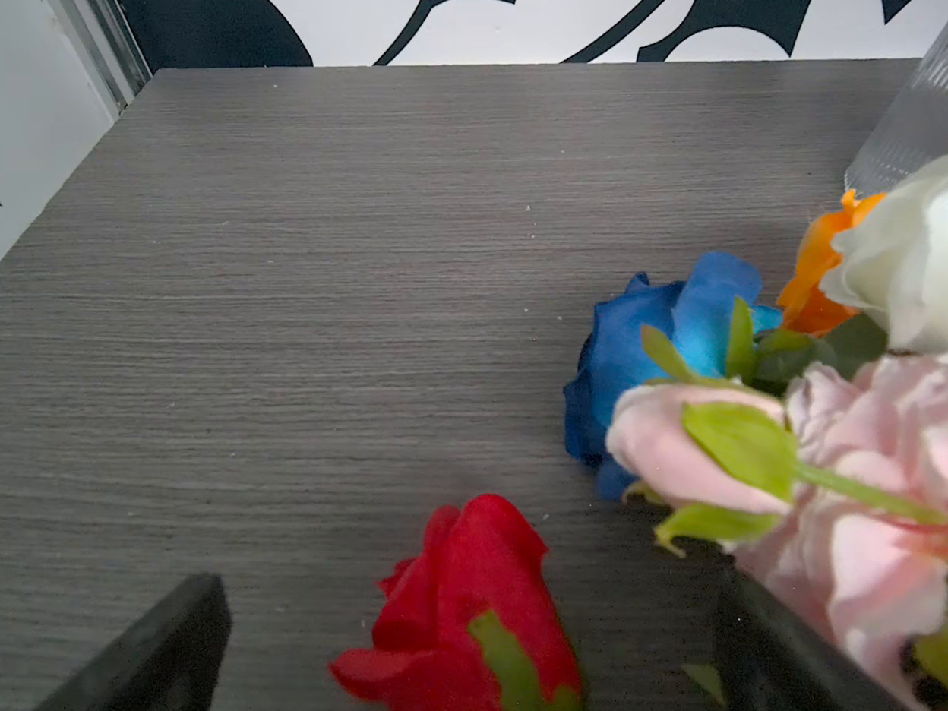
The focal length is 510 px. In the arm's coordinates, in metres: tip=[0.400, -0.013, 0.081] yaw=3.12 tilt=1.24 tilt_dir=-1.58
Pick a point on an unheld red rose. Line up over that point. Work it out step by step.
Unheld red rose: pixel (465, 637)
Spot straight below the gripper: (460, 631)
Error right in the image ~ 0.001 m
Error up in the image ~ -0.001 m
Image right, in the arm's axes = (cos(yaw), sin(yaw)) = (cos(3.12), sin(3.12)) = (-1.000, 0.022)
Image up, in the arm's axes = (-sin(yaw), cos(yaw)) = (-0.022, -1.000)
Move = error right * image right + error up * image up = 0.001 * (-1.000, 0.022) + (-0.001) * (-0.022, -1.000) = (-0.001, 0.001) m
New position = tip + move = (0.400, -0.013) + (-0.001, 0.001) = (0.399, -0.012) m
Length of the move = sqrt((-0.001)**2 + 0.001**2) = 0.001 m
Lined up to begin with (within 0.02 m)? 0.001 < 0.02, so yes
